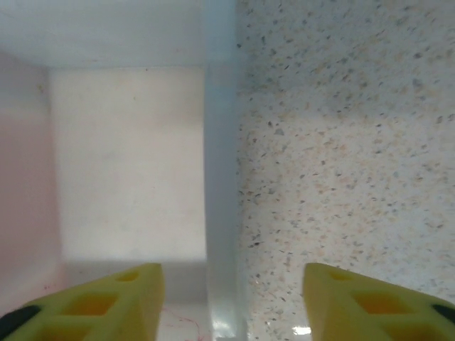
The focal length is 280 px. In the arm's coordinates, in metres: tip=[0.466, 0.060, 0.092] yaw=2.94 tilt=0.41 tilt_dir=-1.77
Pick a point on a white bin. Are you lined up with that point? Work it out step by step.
White bin: pixel (106, 181)
Going straight down, the gripper lands at: (232, 224)
Offset right in the image ≈ -0.076 m
Offset up in the image ≈ 0.026 m
Image right, in the arm's axes = (cos(yaw), sin(yaw)) = (cos(2.94), sin(2.94)) = (-0.980, 0.200)
Image up, in the arm's axes = (-sin(yaw), cos(yaw)) = (-0.200, -0.980)
Move = offset right * image right + offset up * image up = -0.076 * (-0.980, 0.200) + 0.026 * (-0.200, -0.980) = (0.069, -0.041) m
New position = tip + move = (0.466, 0.060) + (0.069, -0.041) = (0.535, 0.019) m
Length of the move = sqrt(0.069^2 + (-0.041)^2) = 0.080 m
Lined up (within 0.02 m)? 0.080 >= 0.02, so no
